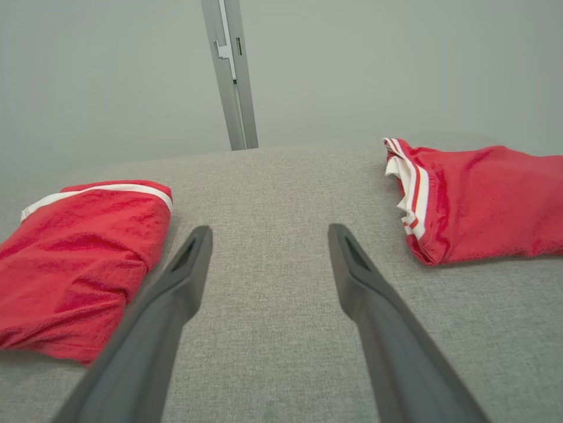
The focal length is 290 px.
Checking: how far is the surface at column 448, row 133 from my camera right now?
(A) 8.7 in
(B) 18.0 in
(B) 18.0 in
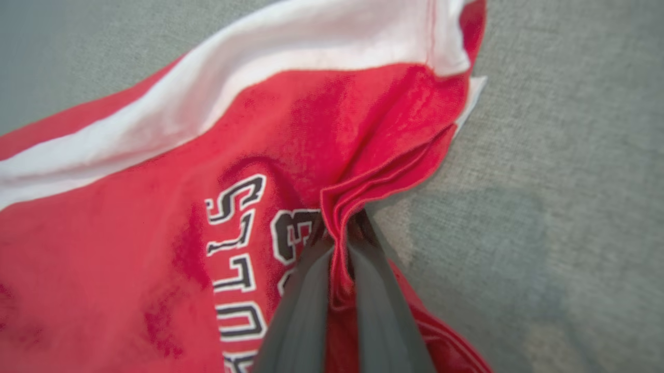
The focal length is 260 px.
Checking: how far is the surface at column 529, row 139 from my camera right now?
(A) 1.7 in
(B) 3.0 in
(B) 3.0 in
